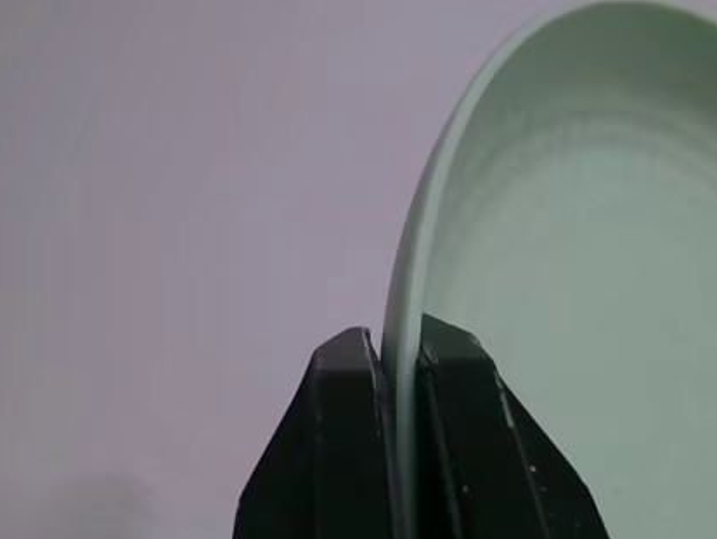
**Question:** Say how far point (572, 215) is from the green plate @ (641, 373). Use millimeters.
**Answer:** about 36mm

